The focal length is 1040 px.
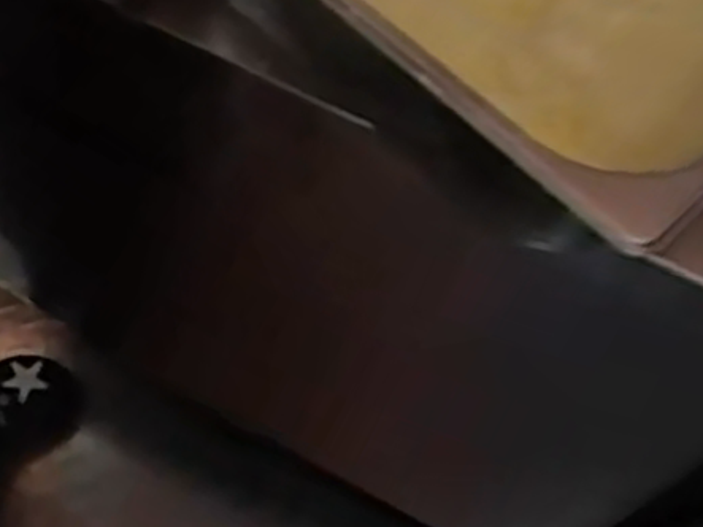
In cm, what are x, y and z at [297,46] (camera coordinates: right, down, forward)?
(-2.7, -11.1, 52.2)

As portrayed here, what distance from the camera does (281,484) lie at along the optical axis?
1.225 m

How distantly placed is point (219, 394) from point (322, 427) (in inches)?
4.39

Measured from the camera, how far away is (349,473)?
1.049 m

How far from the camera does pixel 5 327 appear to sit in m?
1.239

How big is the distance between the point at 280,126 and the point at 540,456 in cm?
39.8

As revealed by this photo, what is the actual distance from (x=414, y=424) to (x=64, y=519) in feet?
1.546

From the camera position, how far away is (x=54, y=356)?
4.081ft

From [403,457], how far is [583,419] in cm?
23.7

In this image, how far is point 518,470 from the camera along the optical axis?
2.936 feet

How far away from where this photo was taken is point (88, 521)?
1.165 meters

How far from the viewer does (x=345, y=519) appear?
3.990 feet

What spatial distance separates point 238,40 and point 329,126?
0.068m

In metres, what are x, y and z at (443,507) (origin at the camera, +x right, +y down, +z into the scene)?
(0.084, 0.227, 1.013)

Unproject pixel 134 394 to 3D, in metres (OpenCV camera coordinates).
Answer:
(-0.260, 0.157, 1.235)

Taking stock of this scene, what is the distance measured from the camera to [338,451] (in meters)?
1.018

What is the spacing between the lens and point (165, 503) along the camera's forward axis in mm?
1196

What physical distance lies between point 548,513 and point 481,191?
1.704ft
